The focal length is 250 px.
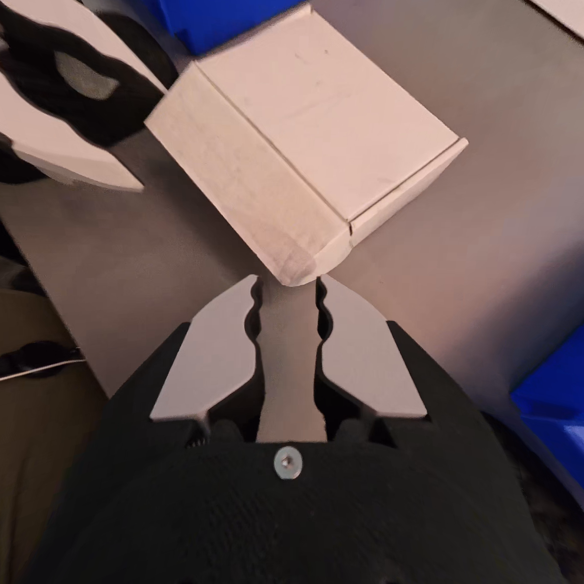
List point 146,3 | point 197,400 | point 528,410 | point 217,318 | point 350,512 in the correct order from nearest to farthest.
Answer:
point 350,512 → point 197,400 → point 217,318 → point 528,410 → point 146,3

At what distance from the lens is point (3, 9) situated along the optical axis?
0.122m

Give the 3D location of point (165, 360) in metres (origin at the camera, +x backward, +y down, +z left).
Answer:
(-0.078, 0.022, 0.040)

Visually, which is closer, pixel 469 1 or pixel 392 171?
pixel 392 171

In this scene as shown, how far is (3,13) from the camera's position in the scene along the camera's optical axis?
0.124m

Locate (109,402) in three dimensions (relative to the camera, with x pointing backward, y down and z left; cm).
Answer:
(-6.6, 3.0, 4.9)

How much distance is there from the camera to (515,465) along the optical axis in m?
0.147

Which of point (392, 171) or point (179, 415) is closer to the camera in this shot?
point (179, 415)

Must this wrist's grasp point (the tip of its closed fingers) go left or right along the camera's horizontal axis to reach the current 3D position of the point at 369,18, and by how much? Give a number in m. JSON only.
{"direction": "right", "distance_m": 0.083}

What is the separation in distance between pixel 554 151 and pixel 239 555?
355 millimetres

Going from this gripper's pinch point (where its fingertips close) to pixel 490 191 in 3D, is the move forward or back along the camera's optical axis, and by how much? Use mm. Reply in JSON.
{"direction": "forward", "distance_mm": 69}

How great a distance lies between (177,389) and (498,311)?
0.744 feet

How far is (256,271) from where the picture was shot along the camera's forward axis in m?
0.192

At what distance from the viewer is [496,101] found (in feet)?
0.778

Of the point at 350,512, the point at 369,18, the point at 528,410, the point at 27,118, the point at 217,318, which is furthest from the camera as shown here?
the point at 369,18

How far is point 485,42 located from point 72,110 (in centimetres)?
40.0

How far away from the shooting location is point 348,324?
0.307ft

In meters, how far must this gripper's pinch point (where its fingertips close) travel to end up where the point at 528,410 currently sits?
0.177

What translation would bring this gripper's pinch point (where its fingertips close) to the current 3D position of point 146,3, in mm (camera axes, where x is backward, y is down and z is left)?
(-66, -242, 125)

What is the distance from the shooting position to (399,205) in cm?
18.1

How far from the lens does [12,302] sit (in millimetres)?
229

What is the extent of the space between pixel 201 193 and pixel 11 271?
1.124 m

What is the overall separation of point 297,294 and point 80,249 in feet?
0.569

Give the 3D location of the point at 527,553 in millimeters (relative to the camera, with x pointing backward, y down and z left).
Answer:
(-42, 45, -40)

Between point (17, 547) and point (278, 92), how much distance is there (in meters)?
0.336

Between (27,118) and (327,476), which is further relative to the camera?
(27,118)

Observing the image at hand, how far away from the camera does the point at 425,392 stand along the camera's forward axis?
0.224 ft
